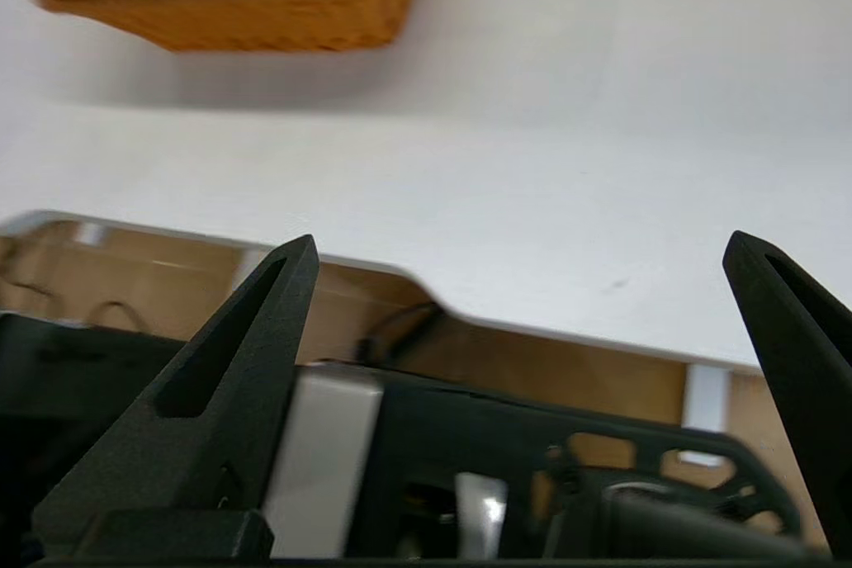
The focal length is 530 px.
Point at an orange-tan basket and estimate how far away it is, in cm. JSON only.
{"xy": [339, 11], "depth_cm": 37.8}
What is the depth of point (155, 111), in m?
0.455
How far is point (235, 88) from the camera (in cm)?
44.5
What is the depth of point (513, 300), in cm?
32.9
